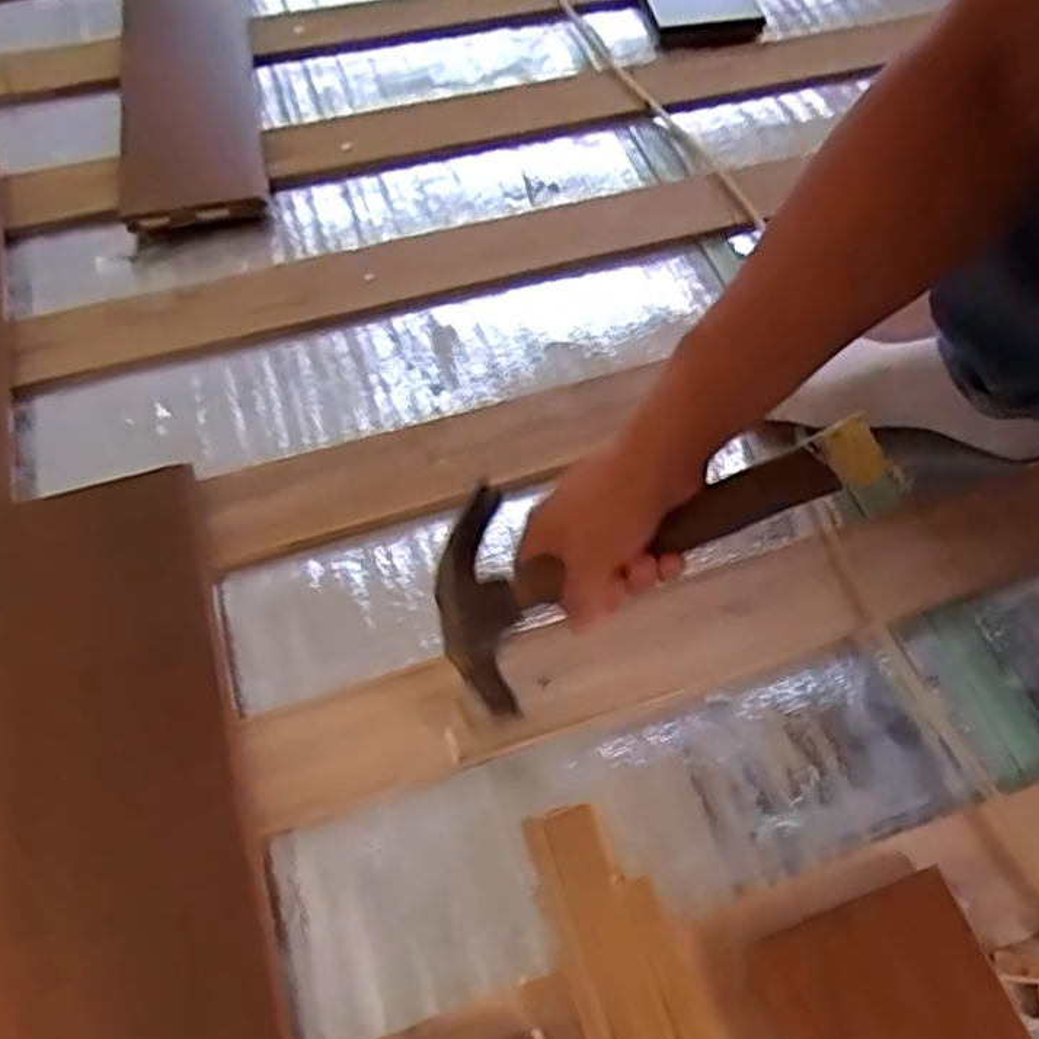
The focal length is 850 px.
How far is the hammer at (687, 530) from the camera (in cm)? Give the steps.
Edges: (461, 680), (861, 421)
Real size parallel to the image plane ≈ 28.3 cm
Apparent size = √((861 − 461)² + (680 − 421)²) = 477 px
Distance = focal length × real size / apparent size = 850 × 28.3 / 477 = 50.4 cm
